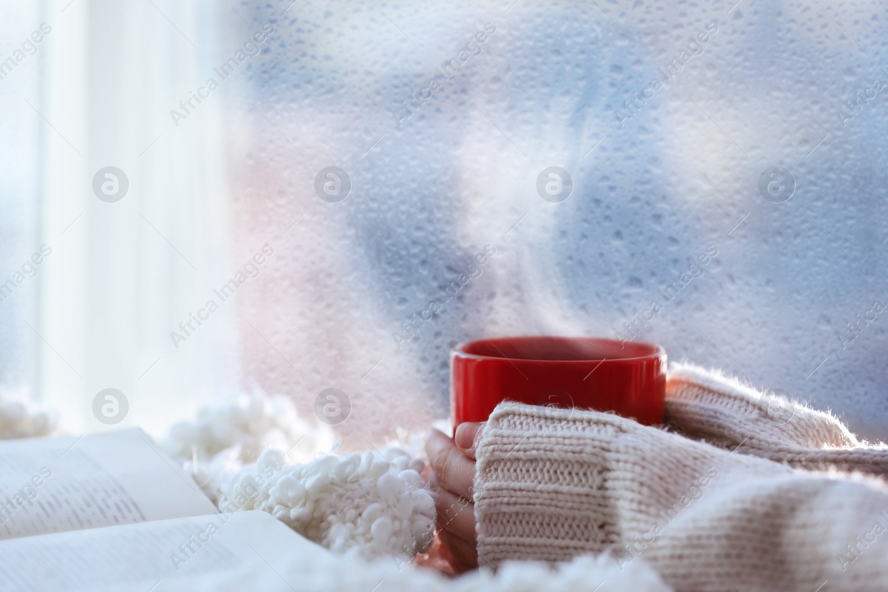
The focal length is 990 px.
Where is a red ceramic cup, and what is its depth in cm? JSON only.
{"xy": [559, 375], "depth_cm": 42.2}
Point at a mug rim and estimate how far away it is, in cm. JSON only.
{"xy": [510, 338], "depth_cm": 47.7}
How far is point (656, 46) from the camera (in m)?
0.584
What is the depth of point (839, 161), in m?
0.566
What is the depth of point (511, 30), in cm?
60.7
